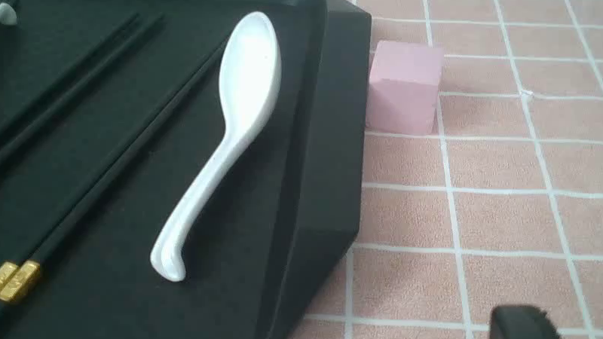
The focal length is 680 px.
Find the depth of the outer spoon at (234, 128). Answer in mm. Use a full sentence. The outer spoon at (234, 128) lies at roughly 345 millimetres from the camera.
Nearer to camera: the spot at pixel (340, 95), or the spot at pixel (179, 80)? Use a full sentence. Between the spot at pixel (340, 95) and the spot at pixel (179, 80), the one closer to the camera is the spot at pixel (340, 95).
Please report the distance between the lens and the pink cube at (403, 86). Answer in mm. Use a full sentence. The z-distance from the camera to the pink cube at (403, 86) is 352 millimetres.
